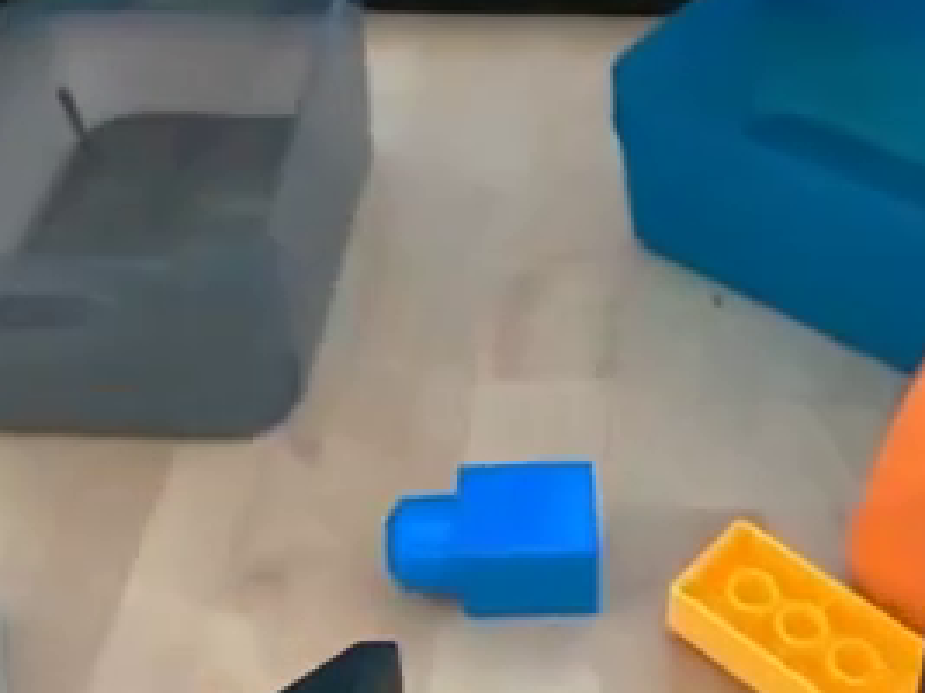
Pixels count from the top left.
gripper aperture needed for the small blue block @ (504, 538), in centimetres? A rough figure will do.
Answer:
6 centimetres
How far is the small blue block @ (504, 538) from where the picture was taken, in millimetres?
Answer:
302 millimetres
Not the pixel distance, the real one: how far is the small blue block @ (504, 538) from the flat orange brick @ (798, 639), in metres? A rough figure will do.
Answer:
0.08 metres
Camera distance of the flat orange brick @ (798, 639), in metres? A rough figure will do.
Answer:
0.30 metres
